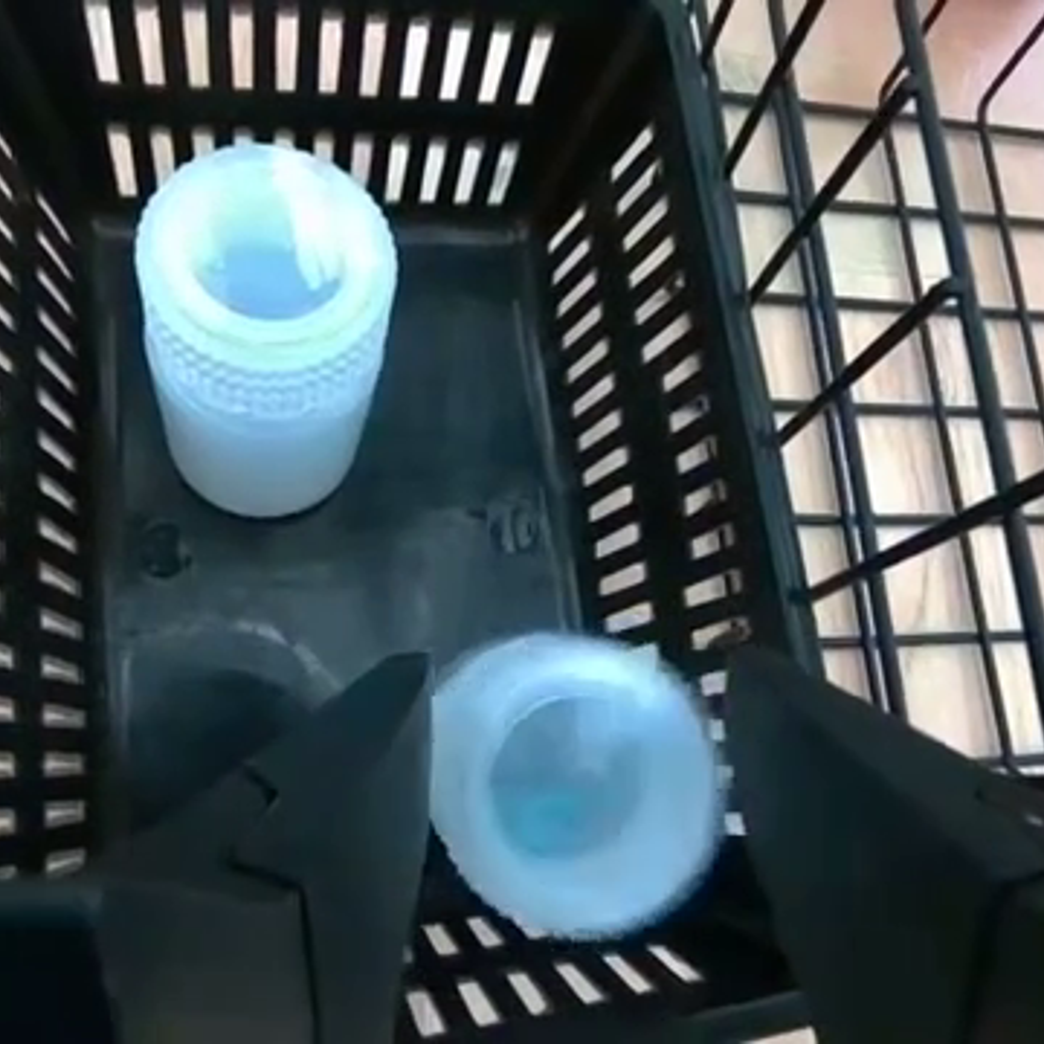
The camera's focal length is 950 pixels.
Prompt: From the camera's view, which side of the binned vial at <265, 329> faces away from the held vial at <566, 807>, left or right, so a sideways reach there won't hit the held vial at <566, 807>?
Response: left

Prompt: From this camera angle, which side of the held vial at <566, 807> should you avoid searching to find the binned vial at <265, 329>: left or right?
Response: right

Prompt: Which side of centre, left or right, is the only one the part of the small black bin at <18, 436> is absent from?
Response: right

